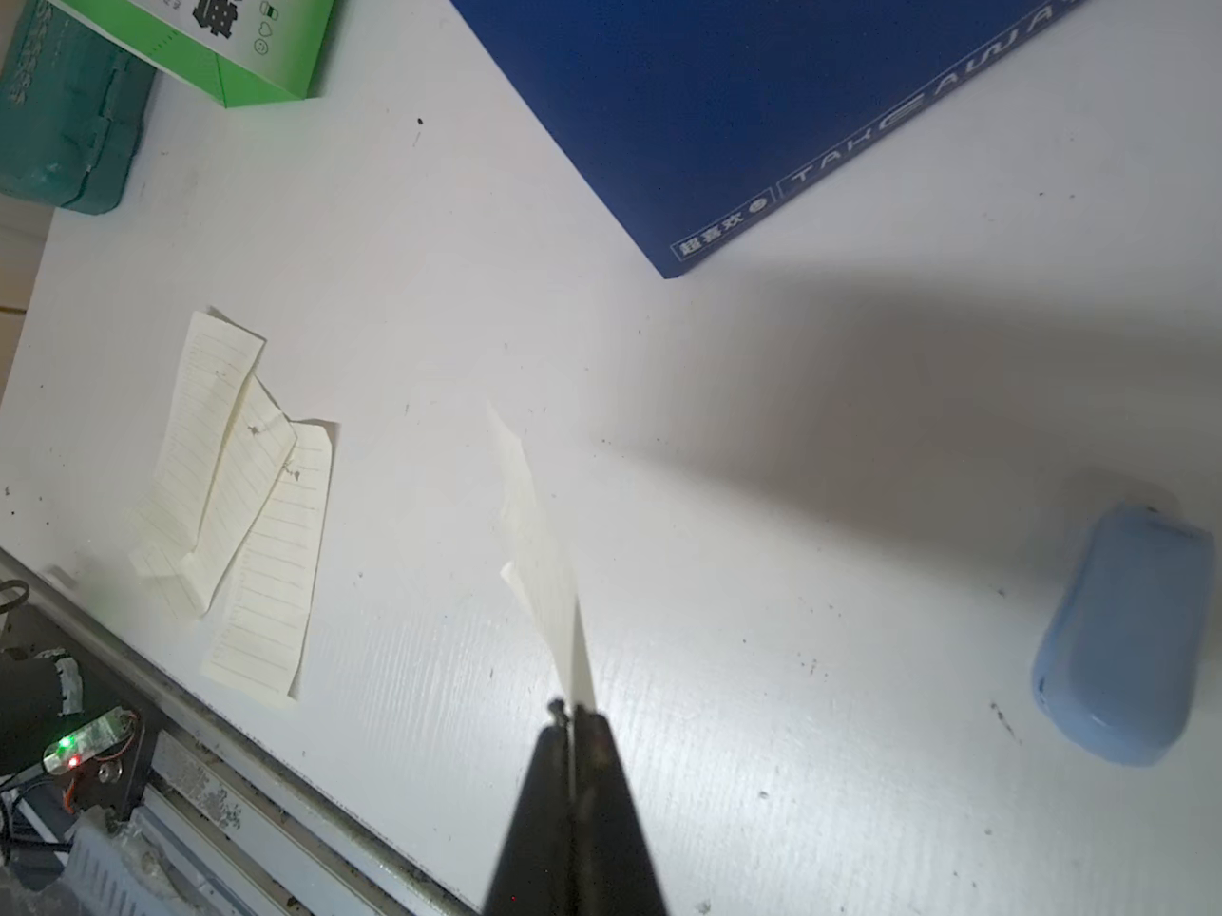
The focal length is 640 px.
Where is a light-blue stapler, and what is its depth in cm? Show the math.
Pixel: (1119, 634)
Opposite edges: (1088, 751), (1177, 518)
Size in pixels = √((1177 - 1088)² + (751 - 518)²) = 249 px
True size ≈ 6.3 cm
Distance = focal length × true size / size in pixels = 640 × 6.3 / 249 = 16.2 cm
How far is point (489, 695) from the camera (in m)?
0.282
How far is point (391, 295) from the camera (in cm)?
35.2
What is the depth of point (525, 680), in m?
0.274
